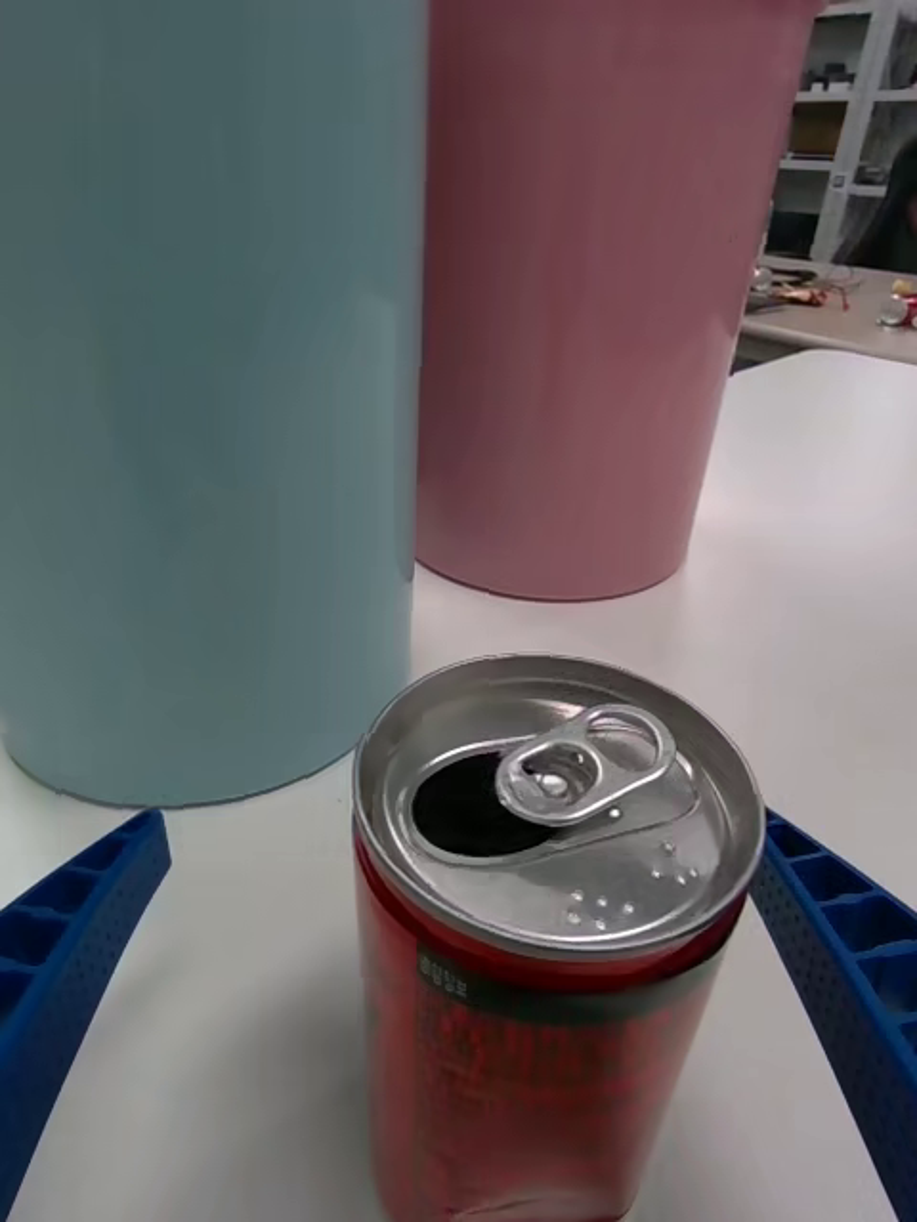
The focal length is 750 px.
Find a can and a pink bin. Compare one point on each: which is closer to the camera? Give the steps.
Can: pixel (545, 905), depth ≈ 8.2 cm
Pink bin: pixel (593, 222), depth ≈ 24.8 cm
Compare the depths: 8.2 < 24.8
Closer to the camera: can
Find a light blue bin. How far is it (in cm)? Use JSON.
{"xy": [211, 277], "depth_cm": 15.1}
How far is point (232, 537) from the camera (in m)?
0.183
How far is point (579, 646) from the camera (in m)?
0.309
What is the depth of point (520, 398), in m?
0.286
